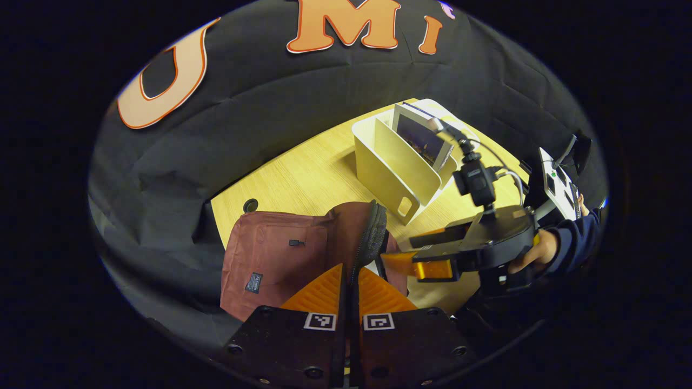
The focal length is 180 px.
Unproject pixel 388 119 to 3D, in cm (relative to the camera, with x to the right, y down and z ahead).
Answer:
(12.5, -24.8, 43.4)

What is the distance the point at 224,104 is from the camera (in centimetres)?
28.3

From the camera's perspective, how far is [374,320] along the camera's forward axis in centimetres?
6.1

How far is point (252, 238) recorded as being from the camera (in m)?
0.333

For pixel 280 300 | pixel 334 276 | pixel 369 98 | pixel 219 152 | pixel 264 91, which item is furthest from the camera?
pixel 369 98

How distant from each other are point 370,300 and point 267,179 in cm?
56.4

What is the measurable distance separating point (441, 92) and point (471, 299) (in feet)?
4.212

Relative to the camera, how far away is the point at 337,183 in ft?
1.728

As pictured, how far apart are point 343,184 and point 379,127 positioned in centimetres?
21.8

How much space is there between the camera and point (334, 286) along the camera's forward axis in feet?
0.332

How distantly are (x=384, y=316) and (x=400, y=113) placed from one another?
429mm

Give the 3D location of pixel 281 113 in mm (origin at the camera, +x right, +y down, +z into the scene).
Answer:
(-185, -277, 425)

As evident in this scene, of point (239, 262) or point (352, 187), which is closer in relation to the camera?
point (239, 262)

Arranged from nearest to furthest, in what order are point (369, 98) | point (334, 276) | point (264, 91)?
point (334, 276)
point (264, 91)
point (369, 98)

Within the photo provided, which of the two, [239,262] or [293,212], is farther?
[293,212]

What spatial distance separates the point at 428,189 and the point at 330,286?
387 mm

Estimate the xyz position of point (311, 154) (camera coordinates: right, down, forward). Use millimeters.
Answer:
(-122, -173, 599)

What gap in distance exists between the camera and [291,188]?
20.69 inches

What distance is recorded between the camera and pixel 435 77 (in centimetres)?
65.6

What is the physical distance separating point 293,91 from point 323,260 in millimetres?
492

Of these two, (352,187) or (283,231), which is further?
(352,187)

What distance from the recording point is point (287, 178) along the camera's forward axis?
0.549m

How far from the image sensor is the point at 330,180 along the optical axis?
1.757 feet
